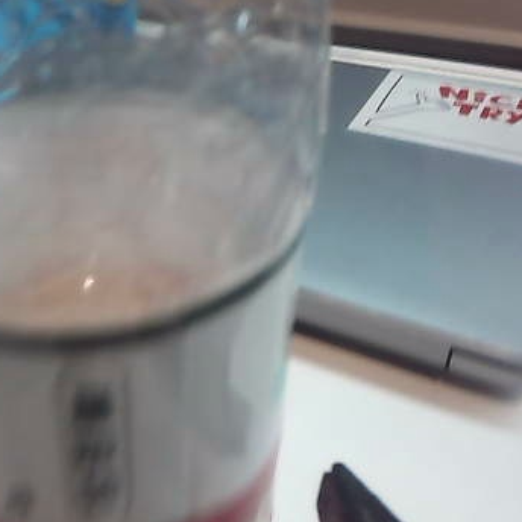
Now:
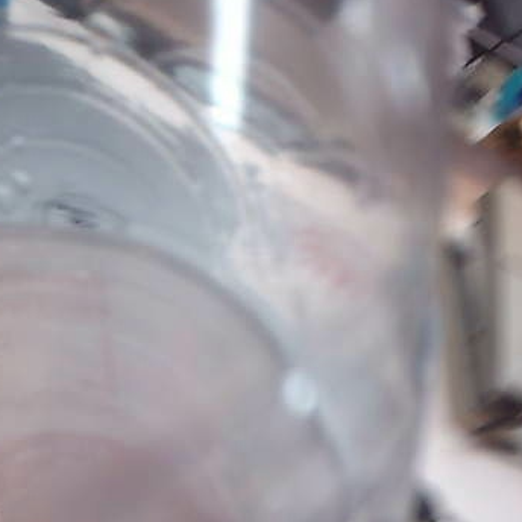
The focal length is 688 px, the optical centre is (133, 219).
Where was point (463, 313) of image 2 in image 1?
out of view
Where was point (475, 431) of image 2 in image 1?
out of view
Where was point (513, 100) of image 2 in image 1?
out of view
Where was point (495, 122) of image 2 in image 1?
out of view
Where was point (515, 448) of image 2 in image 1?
out of view
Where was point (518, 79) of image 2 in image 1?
out of view
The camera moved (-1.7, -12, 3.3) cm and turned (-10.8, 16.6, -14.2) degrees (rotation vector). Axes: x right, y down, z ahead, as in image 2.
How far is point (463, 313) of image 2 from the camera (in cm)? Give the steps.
Same point in image 1: out of view, so can't triangulate
Depth ≈ 37.5 cm
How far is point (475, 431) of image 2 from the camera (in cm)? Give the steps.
Same point in image 1: out of view, so can't triangulate
Depth ≈ 32.6 cm
